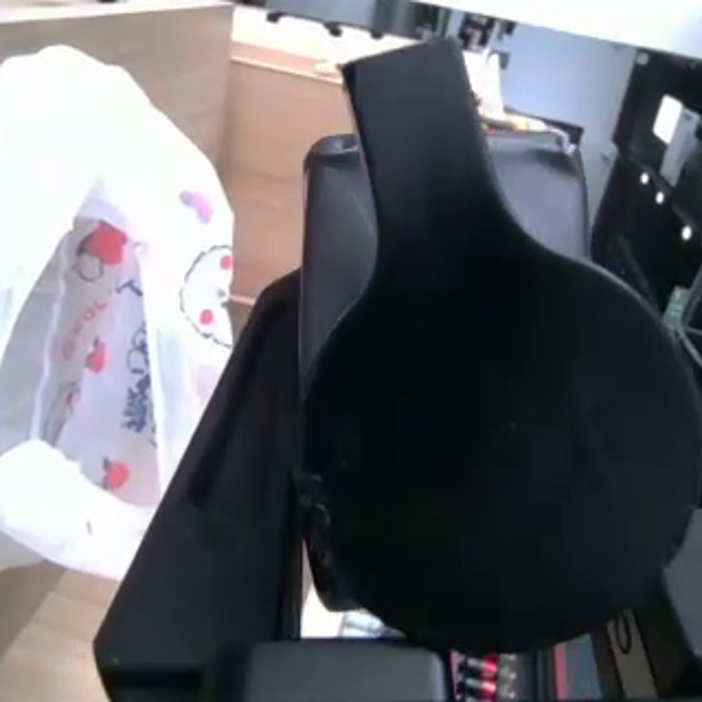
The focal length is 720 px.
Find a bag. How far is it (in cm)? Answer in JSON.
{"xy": [75, 334], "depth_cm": 54.7}
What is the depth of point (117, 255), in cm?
53.1
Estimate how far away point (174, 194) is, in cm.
48.6
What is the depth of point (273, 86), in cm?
78.7
